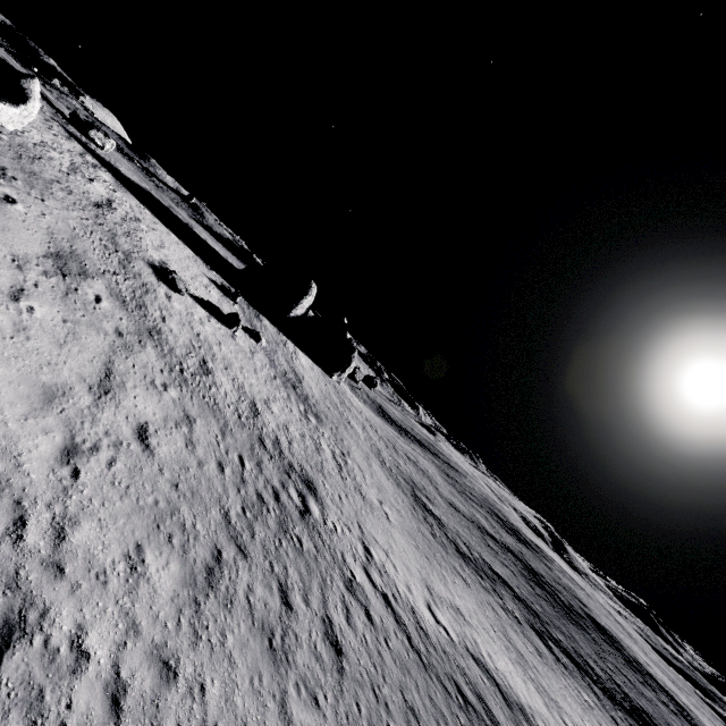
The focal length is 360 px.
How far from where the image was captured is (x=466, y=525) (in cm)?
4300

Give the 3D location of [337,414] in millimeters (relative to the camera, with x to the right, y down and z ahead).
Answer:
(-2681, 5421, 38125)

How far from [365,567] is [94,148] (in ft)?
120

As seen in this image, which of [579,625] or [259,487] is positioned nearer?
[259,487]

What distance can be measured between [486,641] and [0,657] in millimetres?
23359

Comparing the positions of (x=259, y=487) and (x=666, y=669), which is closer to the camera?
(x=259, y=487)

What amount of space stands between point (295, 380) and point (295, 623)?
24926mm

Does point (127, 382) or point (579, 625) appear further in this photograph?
point (579, 625)

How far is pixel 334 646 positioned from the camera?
438 inches

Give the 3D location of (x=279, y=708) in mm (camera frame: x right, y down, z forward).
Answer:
(-1864, 7724, 8117)

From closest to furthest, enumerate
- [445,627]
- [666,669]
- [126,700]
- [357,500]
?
1. [126,700]
2. [445,627]
3. [357,500]
4. [666,669]

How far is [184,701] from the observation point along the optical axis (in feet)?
22.0

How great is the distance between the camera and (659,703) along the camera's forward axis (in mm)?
34594

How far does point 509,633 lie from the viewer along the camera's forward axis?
24953 mm

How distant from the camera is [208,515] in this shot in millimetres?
10969

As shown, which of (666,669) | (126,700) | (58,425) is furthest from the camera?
(666,669)

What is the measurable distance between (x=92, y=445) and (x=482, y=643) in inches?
879

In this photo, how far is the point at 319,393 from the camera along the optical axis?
38656 millimetres

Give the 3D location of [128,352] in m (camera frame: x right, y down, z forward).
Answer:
(-8.84, -0.41, 13.70)

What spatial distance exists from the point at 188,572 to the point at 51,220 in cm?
1564

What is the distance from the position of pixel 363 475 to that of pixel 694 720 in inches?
1796

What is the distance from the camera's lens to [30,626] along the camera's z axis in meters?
5.70

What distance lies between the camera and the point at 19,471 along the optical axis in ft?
23.9
